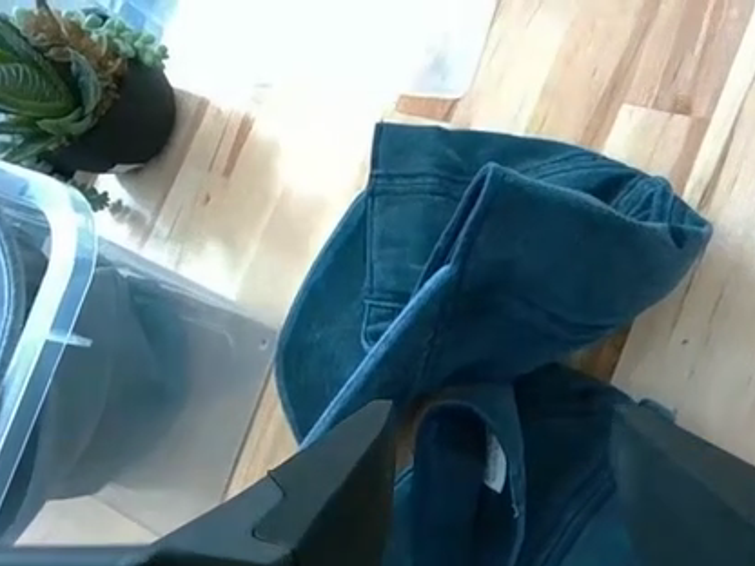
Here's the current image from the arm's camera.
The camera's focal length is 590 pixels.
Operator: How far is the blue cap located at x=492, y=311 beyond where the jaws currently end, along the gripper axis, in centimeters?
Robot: 9.6 cm
